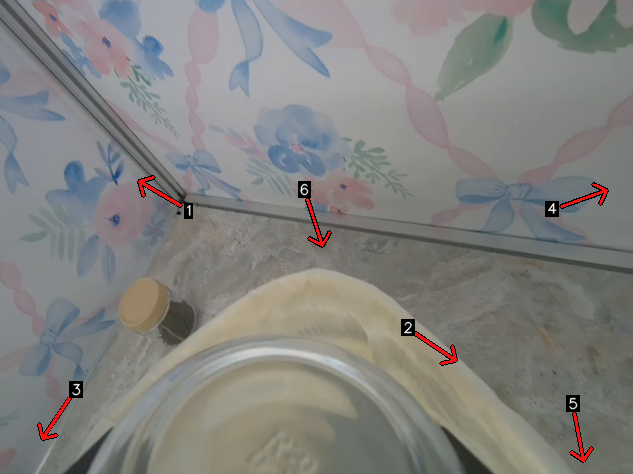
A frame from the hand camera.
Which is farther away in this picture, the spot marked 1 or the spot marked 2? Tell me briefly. I'd go with the spot marked 1.
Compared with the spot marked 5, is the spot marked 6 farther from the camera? yes
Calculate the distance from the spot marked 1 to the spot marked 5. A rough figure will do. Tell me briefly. Approximately 844 millimetres.
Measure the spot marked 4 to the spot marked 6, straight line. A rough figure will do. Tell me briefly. ~376 millimetres
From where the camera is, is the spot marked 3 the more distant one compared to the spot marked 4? yes
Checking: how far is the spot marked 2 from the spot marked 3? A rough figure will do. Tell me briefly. Straight line: 804 millimetres.
